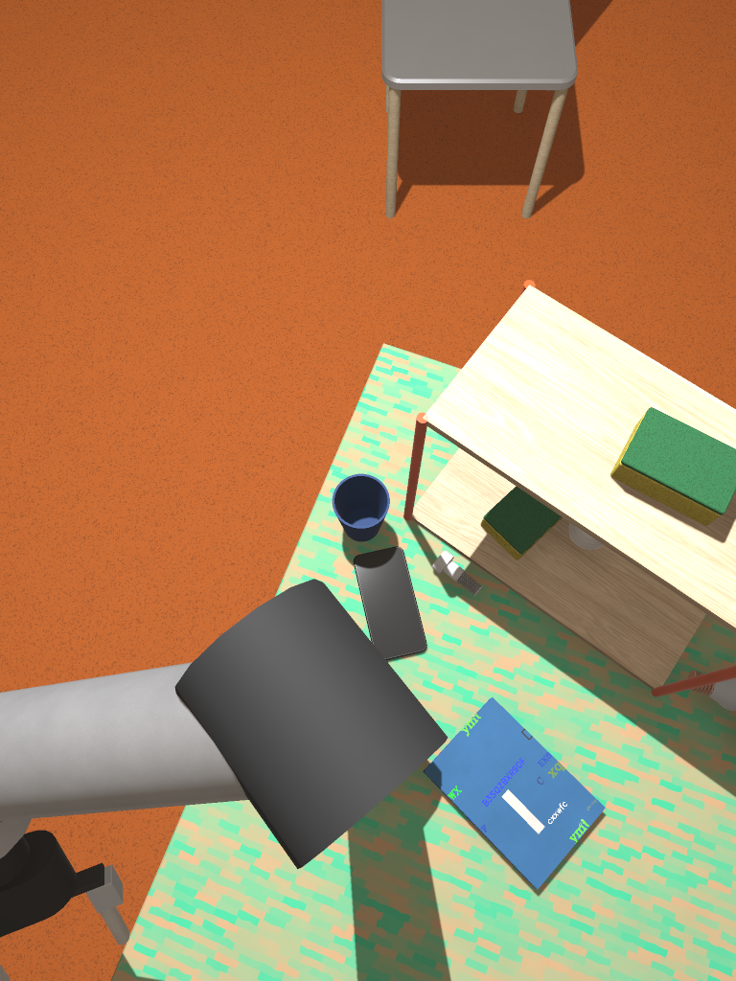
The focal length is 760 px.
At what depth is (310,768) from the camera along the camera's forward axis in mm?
377

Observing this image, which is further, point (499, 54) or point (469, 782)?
point (499, 54)

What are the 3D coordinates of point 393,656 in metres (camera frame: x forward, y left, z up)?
(1.009, -0.034, -0.219)

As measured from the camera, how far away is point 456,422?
0.77 m

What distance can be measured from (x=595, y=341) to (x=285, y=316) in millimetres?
1340

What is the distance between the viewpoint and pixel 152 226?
212.7 cm

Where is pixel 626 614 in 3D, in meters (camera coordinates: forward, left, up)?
(1.023, -0.346, -0.166)

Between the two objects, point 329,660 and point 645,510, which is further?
point 645,510

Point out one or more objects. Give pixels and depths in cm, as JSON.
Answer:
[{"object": "sponge", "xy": [678, 467], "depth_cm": 71.3}]

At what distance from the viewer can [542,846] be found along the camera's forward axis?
921 mm

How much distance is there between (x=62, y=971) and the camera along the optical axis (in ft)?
4.97

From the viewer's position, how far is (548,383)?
78.9cm

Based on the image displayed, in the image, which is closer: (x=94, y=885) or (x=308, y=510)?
(x=94, y=885)

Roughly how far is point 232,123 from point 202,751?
2.23 meters

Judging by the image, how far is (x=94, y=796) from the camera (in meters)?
0.44

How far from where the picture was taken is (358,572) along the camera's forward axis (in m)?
1.05

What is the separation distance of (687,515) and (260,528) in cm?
123.1

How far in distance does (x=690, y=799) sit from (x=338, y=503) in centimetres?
57.9
